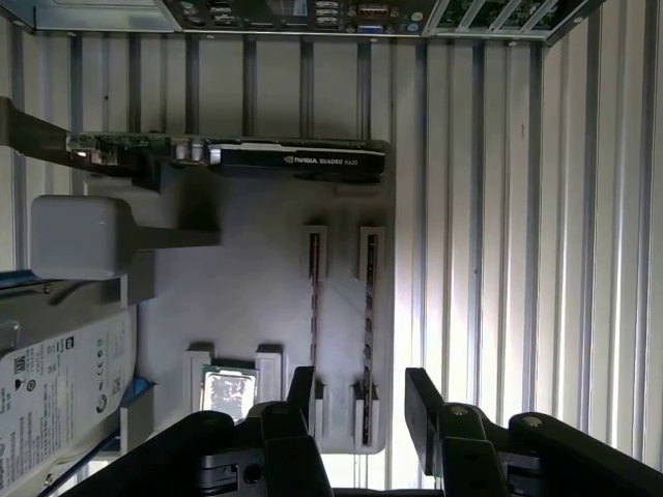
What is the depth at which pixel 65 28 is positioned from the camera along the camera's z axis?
0.27 metres

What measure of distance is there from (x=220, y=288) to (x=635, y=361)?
0.974ft

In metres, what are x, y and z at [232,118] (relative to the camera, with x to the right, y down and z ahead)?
(-0.068, -0.091, 0.277)

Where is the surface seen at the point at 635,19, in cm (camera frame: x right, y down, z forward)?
(20.8, -16.1, 27.9)

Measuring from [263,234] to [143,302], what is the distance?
3.64 inches

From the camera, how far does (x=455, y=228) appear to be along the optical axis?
282mm

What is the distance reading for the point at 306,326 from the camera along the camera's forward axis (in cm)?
27.5

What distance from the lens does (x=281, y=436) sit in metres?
0.10

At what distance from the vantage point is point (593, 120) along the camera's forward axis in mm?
281

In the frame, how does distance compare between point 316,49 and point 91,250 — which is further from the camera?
point 316,49

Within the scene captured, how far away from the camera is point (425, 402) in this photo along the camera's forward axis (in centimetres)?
12.4

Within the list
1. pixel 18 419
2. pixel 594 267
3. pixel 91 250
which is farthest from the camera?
pixel 594 267

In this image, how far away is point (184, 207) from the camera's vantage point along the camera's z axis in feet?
0.89

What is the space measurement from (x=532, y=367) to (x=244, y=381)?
20.0 centimetres

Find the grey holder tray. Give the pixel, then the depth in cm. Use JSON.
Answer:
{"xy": [250, 280], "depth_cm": 27.3}

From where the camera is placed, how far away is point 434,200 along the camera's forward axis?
0.922 ft

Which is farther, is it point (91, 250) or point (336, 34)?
point (336, 34)

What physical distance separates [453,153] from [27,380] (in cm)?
27.0
